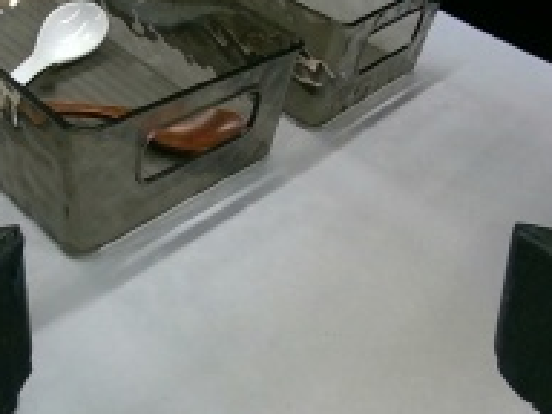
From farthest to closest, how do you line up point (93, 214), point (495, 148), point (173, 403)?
1. point (495, 148)
2. point (93, 214)
3. point (173, 403)

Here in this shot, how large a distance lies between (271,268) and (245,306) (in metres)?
0.030

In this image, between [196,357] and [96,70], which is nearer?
[196,357]

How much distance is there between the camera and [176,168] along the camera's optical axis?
0.311 m

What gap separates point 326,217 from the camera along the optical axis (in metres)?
0.357

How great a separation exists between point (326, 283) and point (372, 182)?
0.096 meters

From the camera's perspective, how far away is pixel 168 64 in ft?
1.372

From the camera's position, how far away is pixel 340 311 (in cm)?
30.6

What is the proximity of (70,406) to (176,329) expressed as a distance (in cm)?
5.9

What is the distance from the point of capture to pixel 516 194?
1.362 ft

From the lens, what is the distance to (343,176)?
38.8 centimetres

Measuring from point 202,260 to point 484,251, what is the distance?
164 millimetres

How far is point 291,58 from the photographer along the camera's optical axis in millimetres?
332

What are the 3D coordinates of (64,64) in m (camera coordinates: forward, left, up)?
(0.409, 0.143, 0.096)

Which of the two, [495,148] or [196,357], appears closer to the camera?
[196,357]

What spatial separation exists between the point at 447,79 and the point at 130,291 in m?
0.340

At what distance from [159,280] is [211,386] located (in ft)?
0.200

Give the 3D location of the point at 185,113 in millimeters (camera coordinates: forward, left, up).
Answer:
(286, 42, 43)

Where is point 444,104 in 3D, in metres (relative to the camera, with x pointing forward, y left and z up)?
(0.483, -0.125, 0.076)

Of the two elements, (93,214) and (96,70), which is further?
(96,70)

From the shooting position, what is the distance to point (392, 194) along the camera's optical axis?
15.20 inches

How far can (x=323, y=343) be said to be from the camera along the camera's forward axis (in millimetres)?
290

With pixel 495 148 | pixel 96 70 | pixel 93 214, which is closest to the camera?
pixel 93 214
